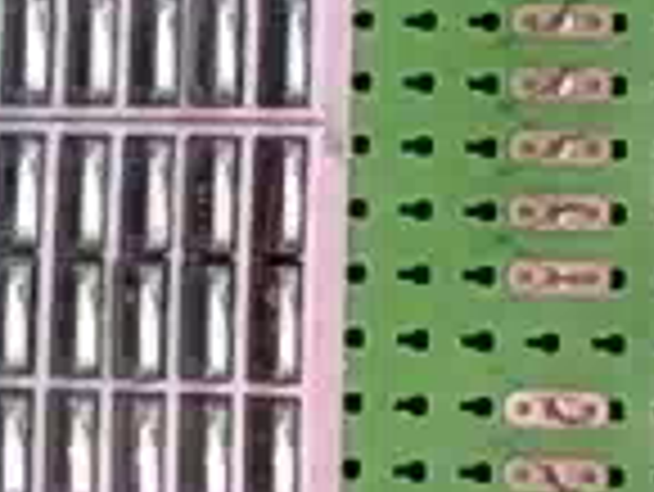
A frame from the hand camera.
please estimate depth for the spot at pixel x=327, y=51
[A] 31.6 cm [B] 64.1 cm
B
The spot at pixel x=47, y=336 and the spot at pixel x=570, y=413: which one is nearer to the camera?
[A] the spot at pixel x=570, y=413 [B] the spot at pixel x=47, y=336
B
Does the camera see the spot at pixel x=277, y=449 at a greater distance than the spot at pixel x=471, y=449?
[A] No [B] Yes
A
